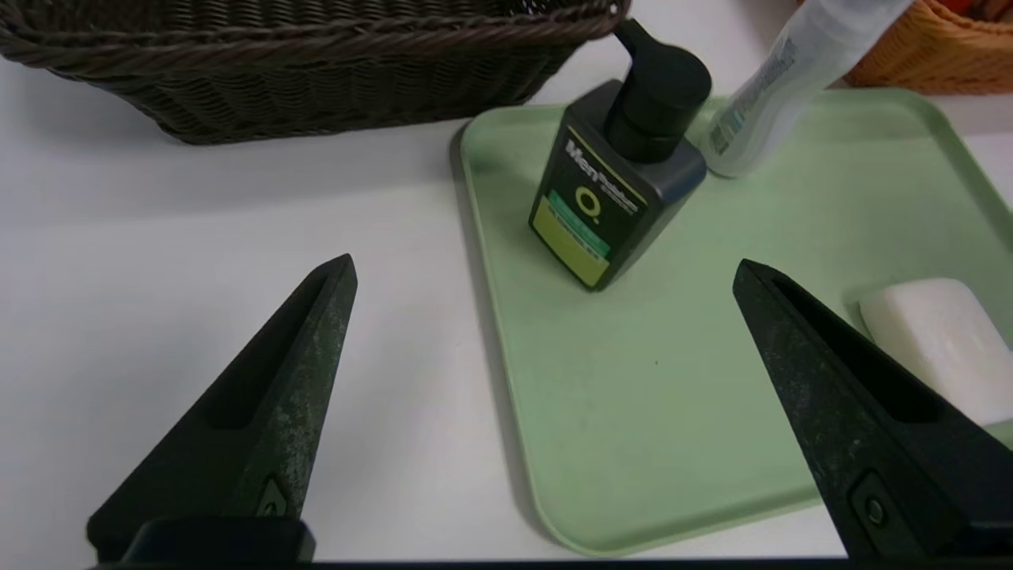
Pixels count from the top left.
the black bottle seen at (627, 169) width, estimated: 6 centimeters
camera range to the green tray seen at (662, 456): 27 centimeters
the black bottle seen at (627, 169) or the soap bar seen at (930, 325) farther away: the soap bar
